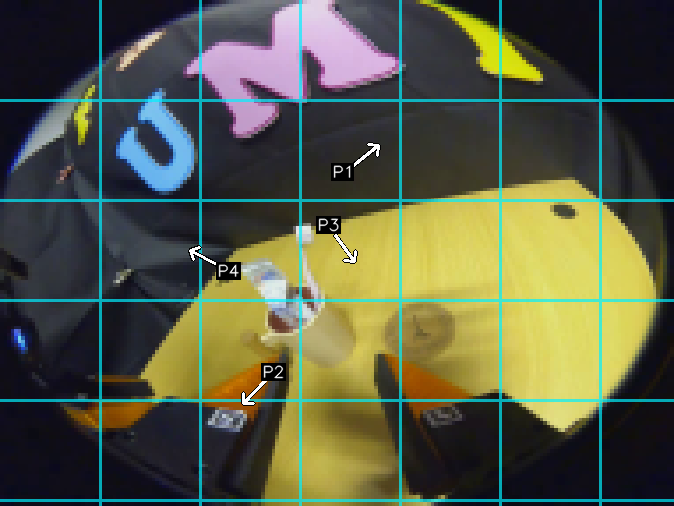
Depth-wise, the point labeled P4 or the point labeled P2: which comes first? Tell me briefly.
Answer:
The point labeled P2 is nearer the lens.
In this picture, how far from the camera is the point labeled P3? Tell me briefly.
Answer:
16.9 in.
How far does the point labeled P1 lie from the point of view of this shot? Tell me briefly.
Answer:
I'd estimate 15.4 in.
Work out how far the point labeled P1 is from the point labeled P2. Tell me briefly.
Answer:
Roughly 18.3 in.
